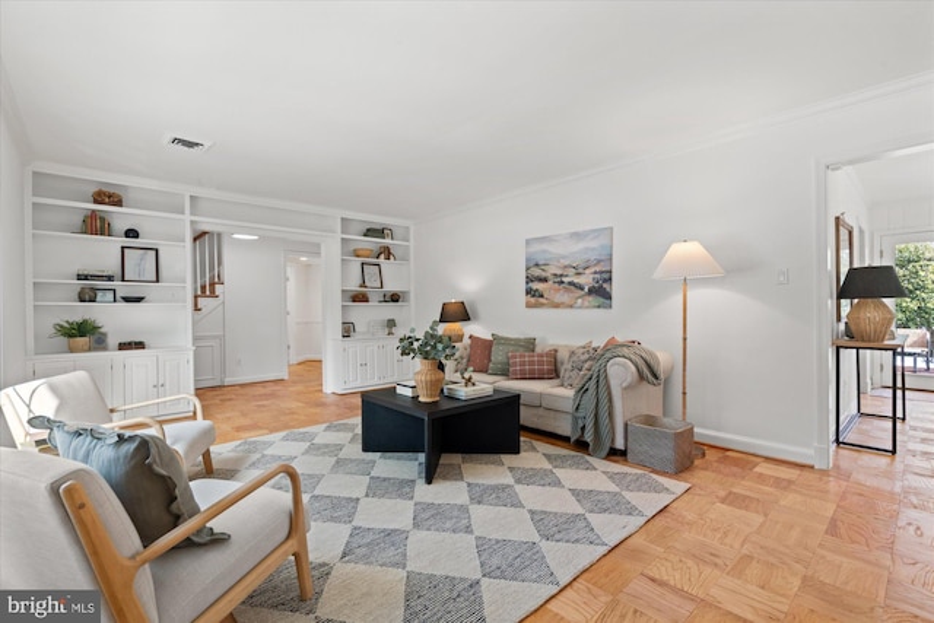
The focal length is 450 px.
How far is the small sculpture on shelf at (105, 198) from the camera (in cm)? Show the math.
Endpoints: (91, 195), (123, 199)
Actual size ≈ 31.8 cm
Size in the image = √((123 − 91)² + (199 − 195)²) = 32 px
Distance = focal length × actual size ÷ size in the image = 450 × 31.8 ÷ 32 = 447.2 cm
